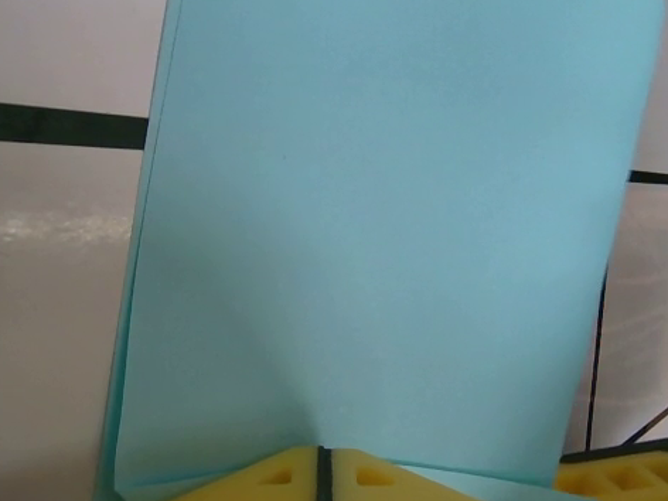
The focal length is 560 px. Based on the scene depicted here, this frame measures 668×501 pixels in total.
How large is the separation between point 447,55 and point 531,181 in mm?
34

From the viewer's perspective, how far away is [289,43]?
83 millimetres

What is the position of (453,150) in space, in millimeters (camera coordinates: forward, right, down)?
(107, 22, -19)

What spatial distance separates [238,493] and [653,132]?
0.618 ft

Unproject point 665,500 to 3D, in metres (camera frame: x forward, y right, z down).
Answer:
(0.125, 0.074, 0.056)

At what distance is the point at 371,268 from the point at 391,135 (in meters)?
0.023

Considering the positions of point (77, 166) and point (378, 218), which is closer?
point (77, 166)

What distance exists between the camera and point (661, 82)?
0.196 m

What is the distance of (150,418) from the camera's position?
7.4 centimetres

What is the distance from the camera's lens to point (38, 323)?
6.3 centimetres

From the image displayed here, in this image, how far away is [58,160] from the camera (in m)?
0.063

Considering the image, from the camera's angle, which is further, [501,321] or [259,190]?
[501,321]

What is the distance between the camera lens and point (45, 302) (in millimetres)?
63

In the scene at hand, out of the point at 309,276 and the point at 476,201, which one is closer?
the point at 309,276

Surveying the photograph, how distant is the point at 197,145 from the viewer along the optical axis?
75mm

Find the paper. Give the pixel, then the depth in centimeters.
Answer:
[391,211], 9.9 centimeters

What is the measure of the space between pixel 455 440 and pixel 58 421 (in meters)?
0.078

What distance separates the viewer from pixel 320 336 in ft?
0.299
